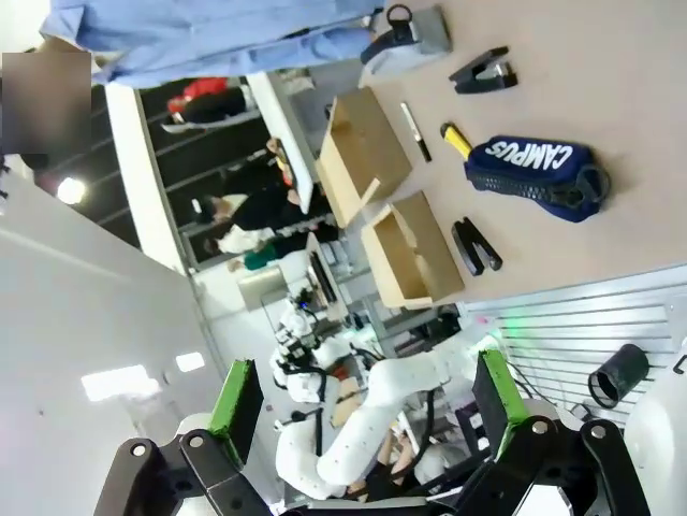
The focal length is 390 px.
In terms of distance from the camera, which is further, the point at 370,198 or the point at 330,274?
the point at 330,274

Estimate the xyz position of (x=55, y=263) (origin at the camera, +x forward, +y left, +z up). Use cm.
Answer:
(215.9, 195.8, 1.3)

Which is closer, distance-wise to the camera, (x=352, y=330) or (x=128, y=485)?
(x=128, y=485)

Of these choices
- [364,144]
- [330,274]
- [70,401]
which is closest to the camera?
[364,144]

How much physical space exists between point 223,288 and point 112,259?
299.0cm

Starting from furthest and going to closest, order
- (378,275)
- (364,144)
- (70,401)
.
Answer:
1. (70,401)
2. (378,275)
3. (364,144)

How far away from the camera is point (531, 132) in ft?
1.541

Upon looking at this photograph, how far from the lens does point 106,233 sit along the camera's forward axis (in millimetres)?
3313

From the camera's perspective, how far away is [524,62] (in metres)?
0.421

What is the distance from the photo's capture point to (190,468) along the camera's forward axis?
0.089 meters

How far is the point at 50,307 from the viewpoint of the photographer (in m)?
1.941

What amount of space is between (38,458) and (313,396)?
4.627 ft

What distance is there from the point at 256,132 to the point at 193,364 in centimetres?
400.5

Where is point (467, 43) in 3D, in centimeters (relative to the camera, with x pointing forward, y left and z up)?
(50.4, -18.7, 33.4)

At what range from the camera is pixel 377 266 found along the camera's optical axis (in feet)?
3.695

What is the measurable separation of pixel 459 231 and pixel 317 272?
2.096m

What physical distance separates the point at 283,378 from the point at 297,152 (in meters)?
1.242

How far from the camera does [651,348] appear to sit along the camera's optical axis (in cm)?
52.0

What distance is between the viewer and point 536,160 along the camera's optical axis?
44.9 centimetres

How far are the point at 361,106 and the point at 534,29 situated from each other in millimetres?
535

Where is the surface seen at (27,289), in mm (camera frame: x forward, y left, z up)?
(1737, 1826, -138)

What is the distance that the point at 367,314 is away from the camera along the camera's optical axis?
2557 mm

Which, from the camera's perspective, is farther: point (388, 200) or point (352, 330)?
point (352, 330)
